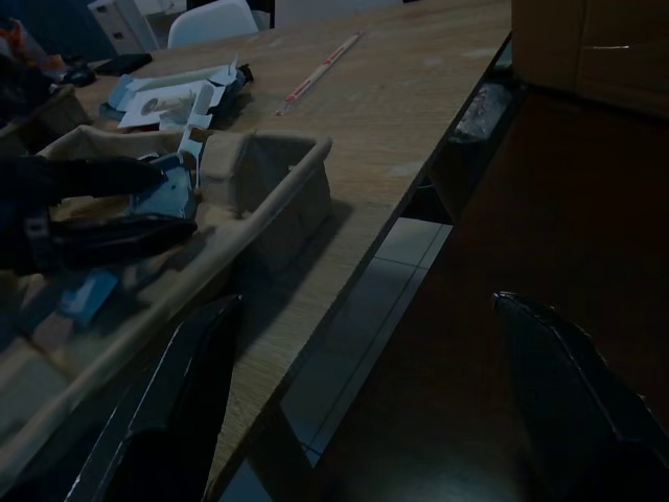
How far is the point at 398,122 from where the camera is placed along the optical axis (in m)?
0.342

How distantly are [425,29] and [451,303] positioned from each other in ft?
1.333

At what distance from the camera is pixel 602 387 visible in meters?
0.069

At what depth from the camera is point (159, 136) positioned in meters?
0.365

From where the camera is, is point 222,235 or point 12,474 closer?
point 12,474

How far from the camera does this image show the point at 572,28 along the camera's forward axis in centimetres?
27.9

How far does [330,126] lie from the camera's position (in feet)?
1.229

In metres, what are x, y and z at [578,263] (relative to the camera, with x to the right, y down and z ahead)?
(0.116, 0.008, 0.200)

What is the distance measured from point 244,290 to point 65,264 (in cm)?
9.6

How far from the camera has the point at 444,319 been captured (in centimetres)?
20.1

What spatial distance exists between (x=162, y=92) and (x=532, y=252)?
1.453 ft

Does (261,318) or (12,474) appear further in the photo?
(261,318)

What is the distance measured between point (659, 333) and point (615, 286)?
2.7 cm

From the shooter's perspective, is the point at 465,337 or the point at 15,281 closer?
the point at 465,337

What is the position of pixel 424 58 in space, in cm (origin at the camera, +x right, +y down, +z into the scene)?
(9.2, -19.4, 43.1)

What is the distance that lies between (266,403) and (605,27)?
0.294m

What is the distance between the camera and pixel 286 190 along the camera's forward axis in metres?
0.219

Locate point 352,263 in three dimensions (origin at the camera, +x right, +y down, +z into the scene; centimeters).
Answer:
(0.9, 0.9, 23.1)

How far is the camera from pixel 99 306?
242mm

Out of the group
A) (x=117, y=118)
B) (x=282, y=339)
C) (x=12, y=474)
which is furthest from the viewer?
(x=117, y=118)

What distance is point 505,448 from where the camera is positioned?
15.2cm

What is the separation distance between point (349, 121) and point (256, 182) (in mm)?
130

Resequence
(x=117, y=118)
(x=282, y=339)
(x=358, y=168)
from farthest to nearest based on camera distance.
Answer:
(x=117, y=118) → (x=358, y=168) → (x=282, y=339)
